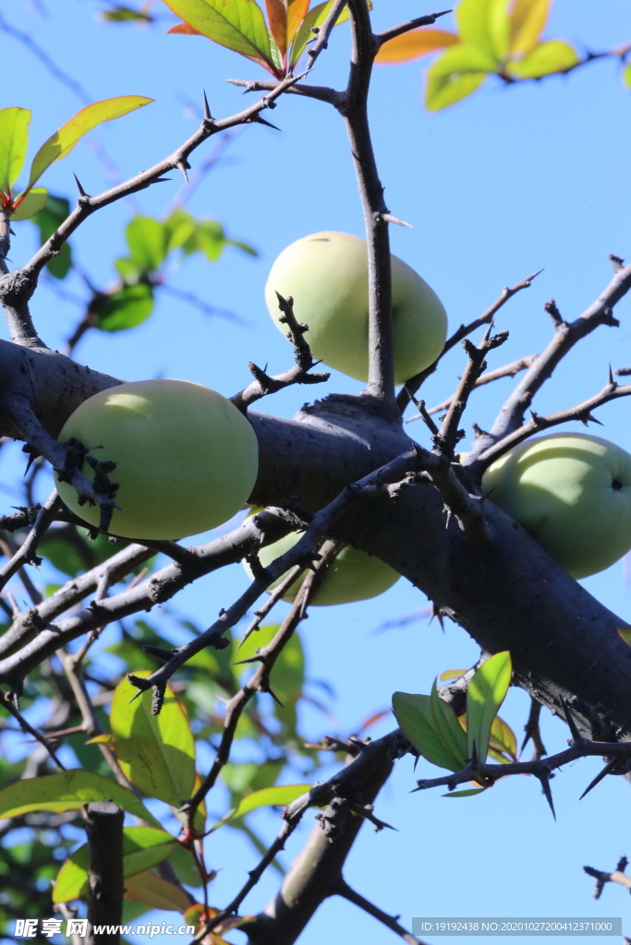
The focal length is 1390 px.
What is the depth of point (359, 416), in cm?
64.7
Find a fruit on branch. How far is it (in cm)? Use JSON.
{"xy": [164, 458], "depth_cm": 52.9}
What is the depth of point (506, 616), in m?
0.623
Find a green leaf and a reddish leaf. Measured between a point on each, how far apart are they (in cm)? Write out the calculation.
Green leaf: at (153, 744), depth ≈ 71.9 cm
Reddish leaf: at (415, 44), depth ≈ 73.8 cm
Gap in the image plane ≈ 39.3 cm
Depth gap = 73.8 - 71.9 = 1.9 cm
Straight-line distance = sqrt(gap in the image plane^2 + depth gap^2) = sqrt(39.3^2 + 1.9^2) = 39.3 cm
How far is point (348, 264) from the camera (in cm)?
68.5
